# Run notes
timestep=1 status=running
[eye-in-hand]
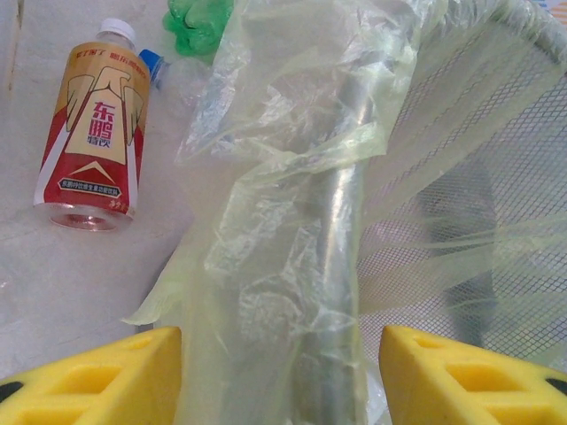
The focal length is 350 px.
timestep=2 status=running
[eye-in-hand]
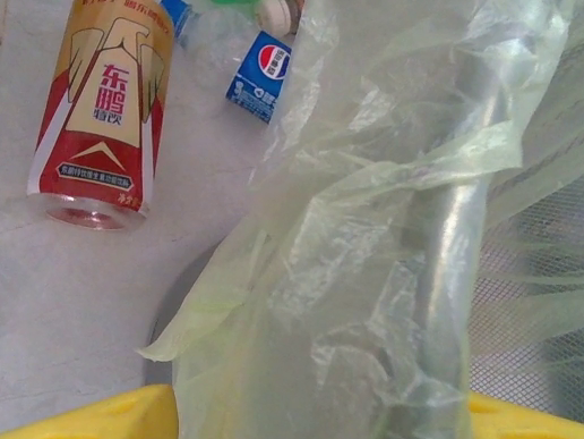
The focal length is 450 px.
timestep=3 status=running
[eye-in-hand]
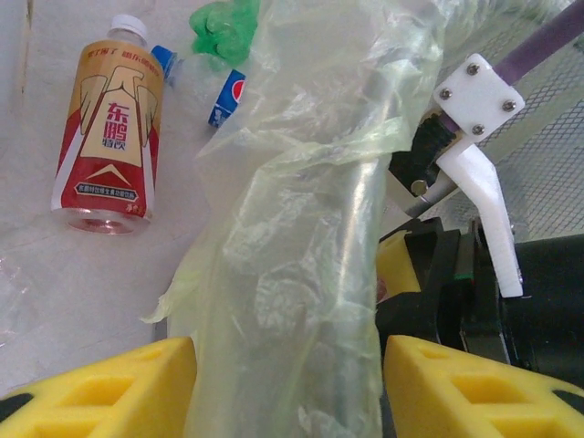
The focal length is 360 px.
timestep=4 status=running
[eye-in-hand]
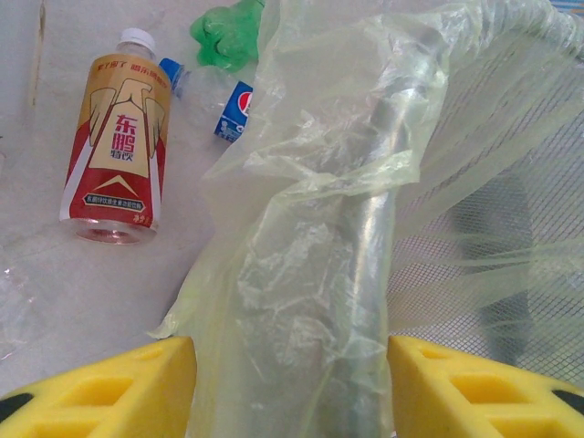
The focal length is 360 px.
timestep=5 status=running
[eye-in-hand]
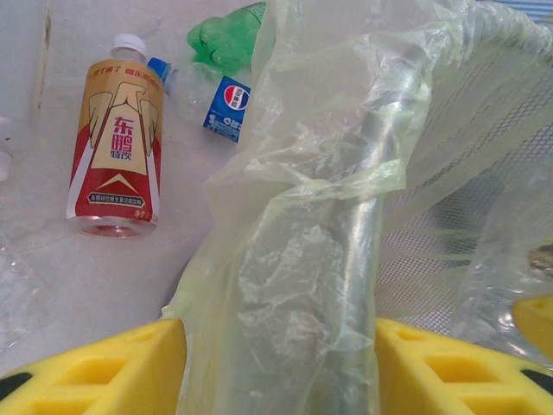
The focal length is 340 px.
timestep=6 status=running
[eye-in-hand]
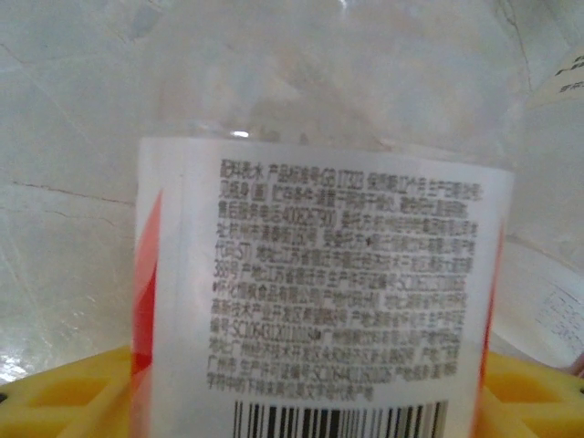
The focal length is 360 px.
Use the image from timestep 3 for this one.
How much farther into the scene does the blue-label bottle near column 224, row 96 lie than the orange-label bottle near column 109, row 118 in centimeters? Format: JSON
{"value_cm": 7.0}
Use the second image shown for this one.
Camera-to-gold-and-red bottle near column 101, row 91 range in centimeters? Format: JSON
{"value_cm": 25.4}
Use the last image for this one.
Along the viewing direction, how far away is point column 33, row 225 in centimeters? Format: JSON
{"value_cm": 9.0}
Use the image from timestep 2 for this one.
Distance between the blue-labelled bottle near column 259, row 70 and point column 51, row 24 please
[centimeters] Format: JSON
{"value_cm": 14.8}
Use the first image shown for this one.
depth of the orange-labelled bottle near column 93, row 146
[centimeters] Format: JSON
{"value_cm": 24.6}
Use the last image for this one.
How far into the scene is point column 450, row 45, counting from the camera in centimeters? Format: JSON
{"value_cm": 11.0}
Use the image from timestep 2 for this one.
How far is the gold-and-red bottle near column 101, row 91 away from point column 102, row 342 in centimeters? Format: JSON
{"value_cm": 15.6}
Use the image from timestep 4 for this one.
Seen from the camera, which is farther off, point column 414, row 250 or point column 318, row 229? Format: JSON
{"value": "point column 414, row 250"}
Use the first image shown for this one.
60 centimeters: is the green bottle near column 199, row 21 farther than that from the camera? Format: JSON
{"value": false}
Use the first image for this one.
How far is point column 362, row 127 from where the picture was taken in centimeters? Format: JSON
{"value_cm": 8.5}
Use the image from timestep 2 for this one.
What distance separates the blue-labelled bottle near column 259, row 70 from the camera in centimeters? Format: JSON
{"value_cm": 32.2}
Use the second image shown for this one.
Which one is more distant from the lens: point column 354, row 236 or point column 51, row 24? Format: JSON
{"value": "point column 51, row 24"}
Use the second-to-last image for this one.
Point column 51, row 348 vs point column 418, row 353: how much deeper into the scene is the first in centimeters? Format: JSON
{"value_cm": 19.0}
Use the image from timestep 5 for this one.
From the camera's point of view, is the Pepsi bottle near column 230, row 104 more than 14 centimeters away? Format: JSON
{"value": true}
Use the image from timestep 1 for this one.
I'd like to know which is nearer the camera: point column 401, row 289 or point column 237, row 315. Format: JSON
{"value": "point column 237, row 315"}
